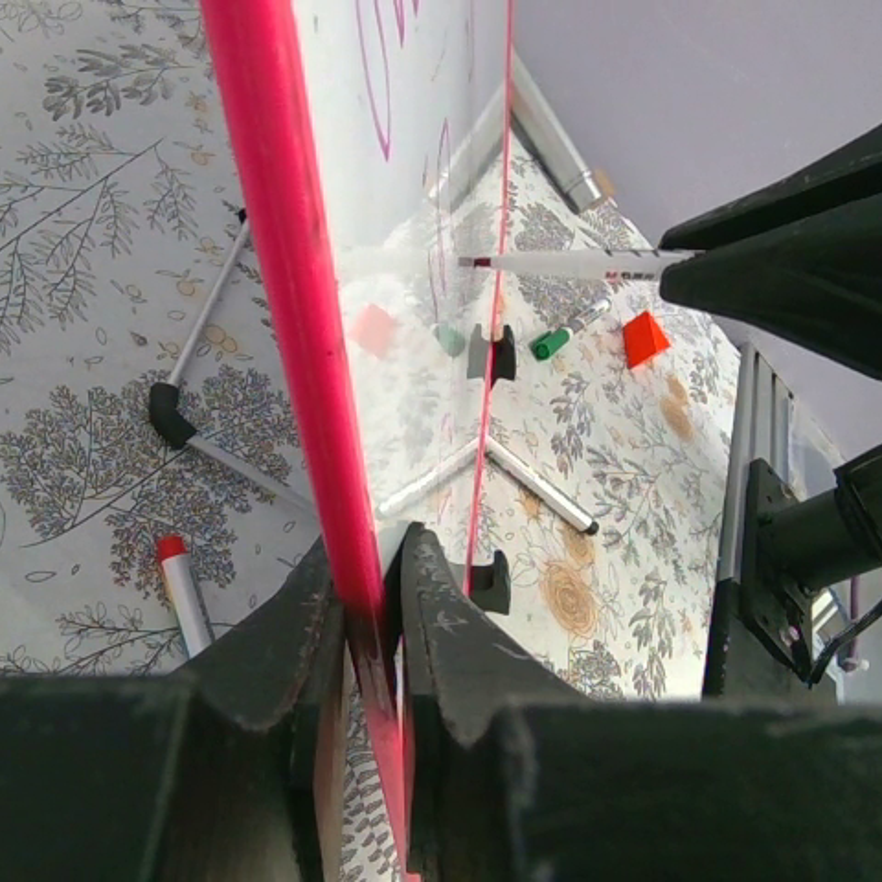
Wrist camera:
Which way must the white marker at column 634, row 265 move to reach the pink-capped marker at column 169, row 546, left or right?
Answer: Left
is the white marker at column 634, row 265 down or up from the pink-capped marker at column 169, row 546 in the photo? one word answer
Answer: Up
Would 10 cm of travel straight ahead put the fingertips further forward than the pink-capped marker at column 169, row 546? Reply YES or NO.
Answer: YES
